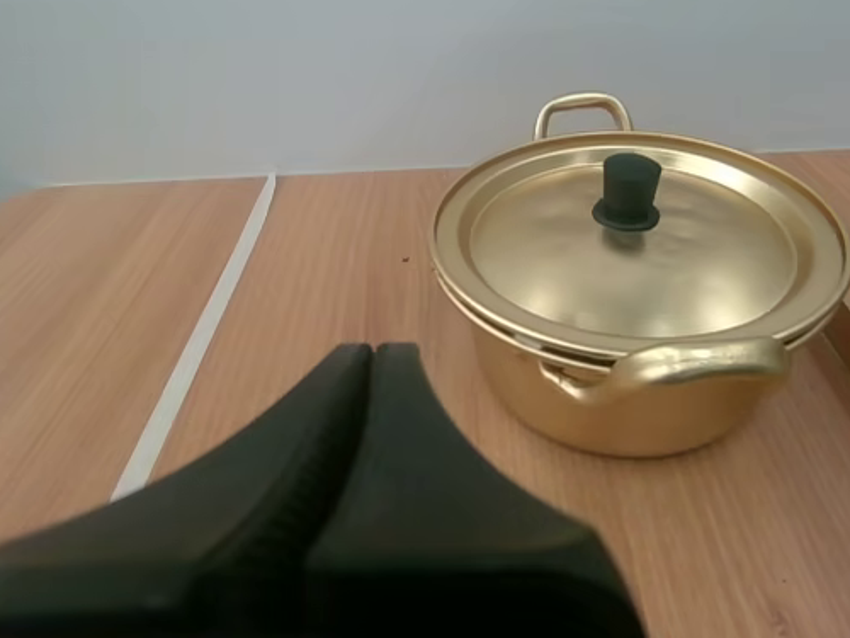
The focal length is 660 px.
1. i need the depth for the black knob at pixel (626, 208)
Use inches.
Approx. 10.6 inches
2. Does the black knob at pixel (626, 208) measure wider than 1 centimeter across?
Yes
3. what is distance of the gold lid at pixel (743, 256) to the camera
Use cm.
Approx. 25.9 centimeters
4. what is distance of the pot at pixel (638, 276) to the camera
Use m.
Approx. 0.250 meters
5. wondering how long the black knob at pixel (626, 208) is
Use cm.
Approx. 3.1 centimeters
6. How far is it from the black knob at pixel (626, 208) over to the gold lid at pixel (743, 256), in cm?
Approx. 4.9 centimeters
